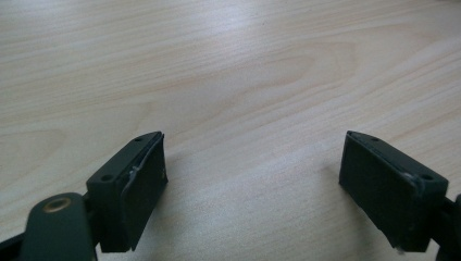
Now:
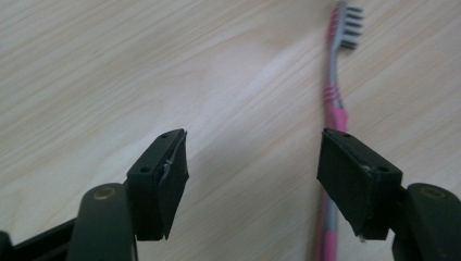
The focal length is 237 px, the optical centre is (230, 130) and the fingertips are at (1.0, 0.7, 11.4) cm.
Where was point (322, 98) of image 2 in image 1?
out of view
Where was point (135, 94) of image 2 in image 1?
[284, 49]
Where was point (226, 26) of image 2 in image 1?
[376, 18]
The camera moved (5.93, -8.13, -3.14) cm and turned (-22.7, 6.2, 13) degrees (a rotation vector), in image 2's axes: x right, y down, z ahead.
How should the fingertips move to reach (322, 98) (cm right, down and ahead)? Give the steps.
In image 1: out of view, so can't triangulate
Depth by eye ≈ 14.7 cm
Right of the camera = (x - centre x) × depth / focal length = (322 - 230) × 14.7 / 237 = 5.7 cm
Down from the camera = (y - centre y) × depth / focal length = (98 - 130) × 14.7 / 237 = -2.0 cm
From the fingertips = (right, down, depth) - fingertips = (5.7, -2.0, 14.7) - (1.0, 0.7, 11.4) = (4.7, -2.7, 3.3) cm
Between the fingers? no
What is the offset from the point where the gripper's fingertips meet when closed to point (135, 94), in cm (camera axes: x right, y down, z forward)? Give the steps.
In image 1: (284, 49)
Lens distortion: small
With the camera's turn undone = (284, 49) rotated by (22.7, -6.2, -13) degrees = (231, -88)
Parallax in y = -88 - 94 = -182 px
Pixels from centre = -88 - 130 = -218 px
Depth = (focal length × move down - pixels from centre × move ahead) / parallax = (237 × (-8.13) - (-218) × (-3.14)) / (-182) = (-1926.81 - 684.52) / (-182) = -2611.33 / (-182) = 14.3 cm
Right of the camera = (x - centre x) × depth / focal length = (135 - 230) × 14.3 / 237 = -5.7 cm
Down from the camera = (y - centre y) × depth / focal length = (94 - 130) × 14.3 / 237 = -2.2 cm
From the fingertips = (right, down, depth) - fingertips = (-5.7, -2.2, 14.3) - (1.0, 0.7, 11.4) = (-6.7, -2.9, 2.9) cm
Between the fingers? no
